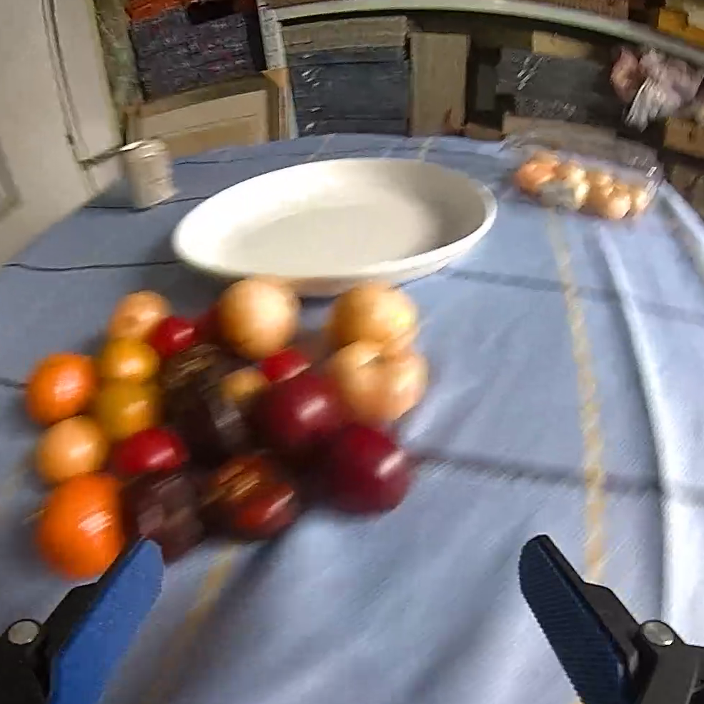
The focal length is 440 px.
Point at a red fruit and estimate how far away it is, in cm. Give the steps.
Location: (367, 465)
Edge pixels: (325, 458), (409, 485)
Span in pixels = sqrt((409 - 325)**2 + (485 - 458)**2) = 88 px
Actual span ~ 3.7 cm
Distance = focal length * actual span / span in pixels = 440 * 3.7 / 88 = 18.5 cm
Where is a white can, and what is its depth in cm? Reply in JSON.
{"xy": [149, 165], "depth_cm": 45.2}
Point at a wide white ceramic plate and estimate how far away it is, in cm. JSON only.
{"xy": [327, 226], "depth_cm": 36.8}
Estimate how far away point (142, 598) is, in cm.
9.7
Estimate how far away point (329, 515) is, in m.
0.19
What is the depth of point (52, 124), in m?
1.01
